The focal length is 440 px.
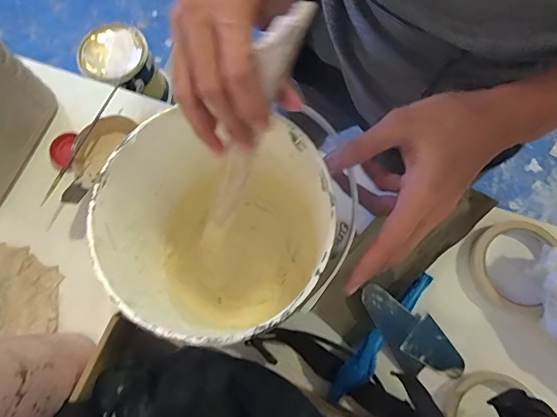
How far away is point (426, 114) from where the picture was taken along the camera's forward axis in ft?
0.95

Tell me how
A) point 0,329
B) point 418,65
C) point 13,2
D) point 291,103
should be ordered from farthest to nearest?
1. point 13,2
2. point 0,329
3. point 418,65
4. point 291,103

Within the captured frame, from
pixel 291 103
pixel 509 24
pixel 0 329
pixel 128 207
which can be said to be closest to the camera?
pixel 291 103

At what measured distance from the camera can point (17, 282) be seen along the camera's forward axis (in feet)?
1.61

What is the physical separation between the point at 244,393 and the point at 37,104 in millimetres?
399

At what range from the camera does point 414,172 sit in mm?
292

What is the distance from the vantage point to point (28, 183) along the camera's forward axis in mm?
536

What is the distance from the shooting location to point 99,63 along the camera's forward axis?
3.324 ft

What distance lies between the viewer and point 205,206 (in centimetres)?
50.1

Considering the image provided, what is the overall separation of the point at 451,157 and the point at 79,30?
65.78 inches

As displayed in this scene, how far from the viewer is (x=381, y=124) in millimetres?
302

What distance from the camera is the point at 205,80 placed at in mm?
252

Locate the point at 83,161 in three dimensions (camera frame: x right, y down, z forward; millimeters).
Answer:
(-231, -58, 519)

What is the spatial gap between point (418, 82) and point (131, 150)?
27.6 cm

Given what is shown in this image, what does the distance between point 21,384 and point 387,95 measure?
416 mm

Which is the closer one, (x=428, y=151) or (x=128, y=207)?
(x=428, y=151)

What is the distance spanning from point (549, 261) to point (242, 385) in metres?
0.31

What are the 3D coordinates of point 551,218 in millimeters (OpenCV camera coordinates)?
(803, 24, 1288)

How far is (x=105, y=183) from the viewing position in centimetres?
31.2

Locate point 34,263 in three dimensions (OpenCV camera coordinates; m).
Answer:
(-0.274, 0.060, 0.500)

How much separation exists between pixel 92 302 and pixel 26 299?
7.0 cm

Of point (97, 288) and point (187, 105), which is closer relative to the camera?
point (187, 105)
